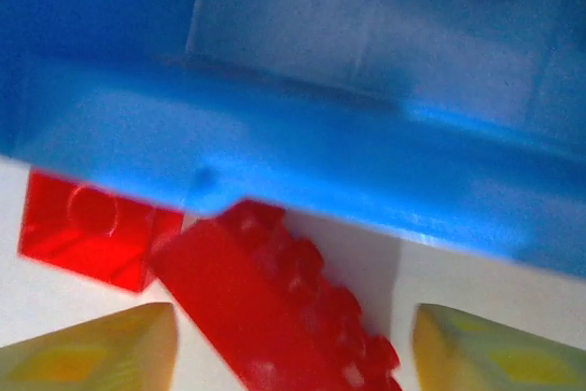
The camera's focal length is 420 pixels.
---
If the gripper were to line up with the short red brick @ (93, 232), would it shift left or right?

left

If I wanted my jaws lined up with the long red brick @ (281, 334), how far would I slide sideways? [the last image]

0.3 cm to the left

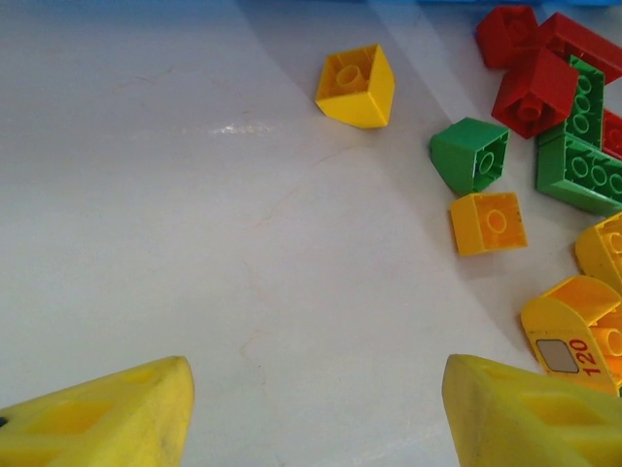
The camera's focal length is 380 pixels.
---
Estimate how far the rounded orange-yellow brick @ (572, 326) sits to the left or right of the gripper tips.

12.8 cm to the right

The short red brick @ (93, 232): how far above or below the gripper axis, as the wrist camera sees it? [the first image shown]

1.8 cm up

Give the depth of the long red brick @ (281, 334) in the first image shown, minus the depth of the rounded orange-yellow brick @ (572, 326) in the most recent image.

-10.4 cm

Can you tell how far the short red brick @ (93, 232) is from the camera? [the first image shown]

~9.5 cm

